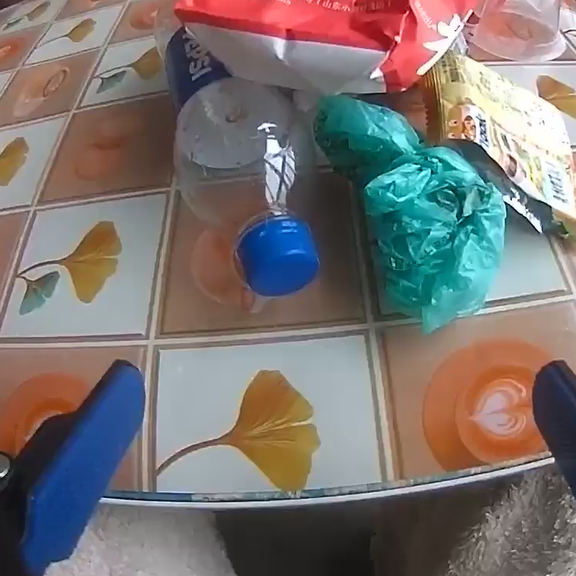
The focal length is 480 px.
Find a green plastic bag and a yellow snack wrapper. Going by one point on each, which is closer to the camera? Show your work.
Green plastic bag: pixel (434, 216), depth: about 18.3 cm
Yellow snack wrapper: pixel (481, 114), depth: about 21.1 cm
Compare the depths: 18.3 < 21.1
Closer to the camera: green plastic bag
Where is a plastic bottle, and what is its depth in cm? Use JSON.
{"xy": [243, 142], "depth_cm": 21.0}
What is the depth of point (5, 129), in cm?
31.4
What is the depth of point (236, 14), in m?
0.19
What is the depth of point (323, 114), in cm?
21.9
